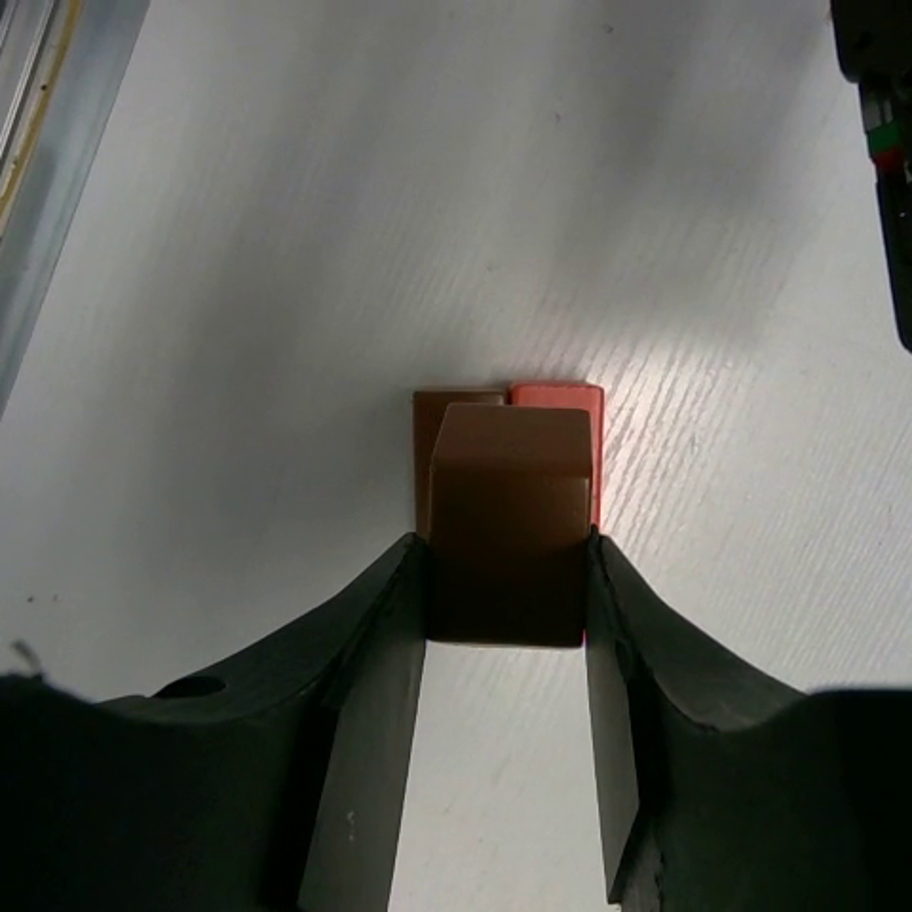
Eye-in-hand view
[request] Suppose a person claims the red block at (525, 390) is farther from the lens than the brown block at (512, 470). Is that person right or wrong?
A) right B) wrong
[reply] A) right
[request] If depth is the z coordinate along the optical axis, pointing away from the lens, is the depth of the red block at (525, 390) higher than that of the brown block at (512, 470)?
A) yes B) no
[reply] A) yes
